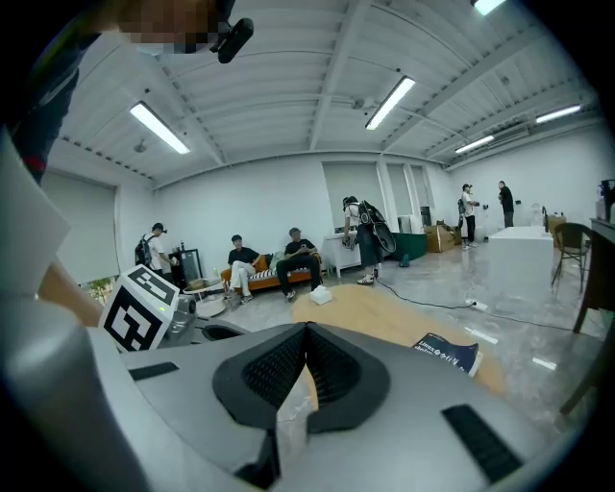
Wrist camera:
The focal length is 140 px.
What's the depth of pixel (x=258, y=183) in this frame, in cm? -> 274.6 centimeters
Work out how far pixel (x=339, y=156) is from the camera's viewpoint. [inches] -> 117.1 inches
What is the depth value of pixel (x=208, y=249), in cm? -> 267.6 centimeters
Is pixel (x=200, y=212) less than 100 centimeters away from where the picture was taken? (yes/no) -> no
